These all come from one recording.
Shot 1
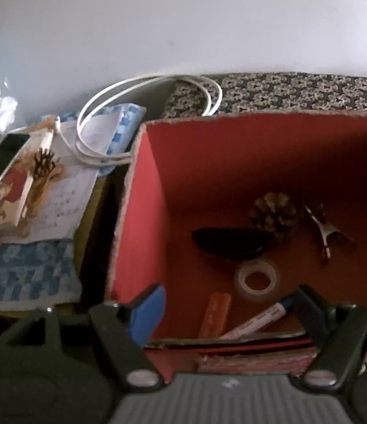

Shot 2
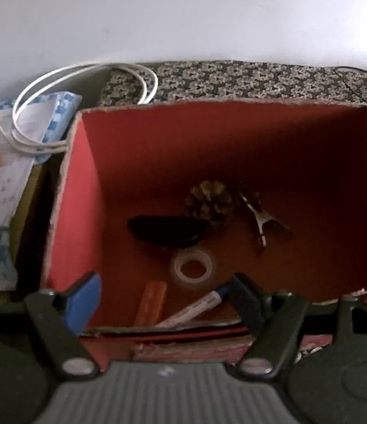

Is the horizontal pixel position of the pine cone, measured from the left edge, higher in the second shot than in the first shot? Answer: no
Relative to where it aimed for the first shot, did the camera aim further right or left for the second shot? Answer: right
